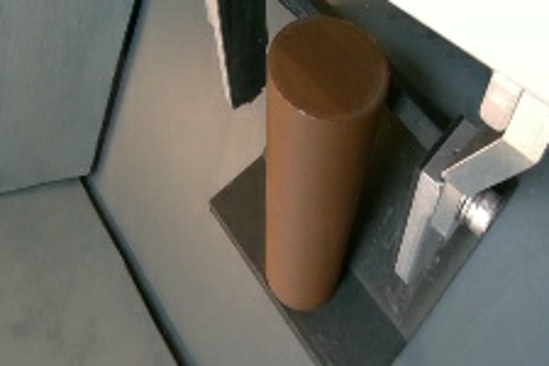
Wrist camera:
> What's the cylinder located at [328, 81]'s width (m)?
0.036
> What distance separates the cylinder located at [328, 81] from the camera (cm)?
12.1
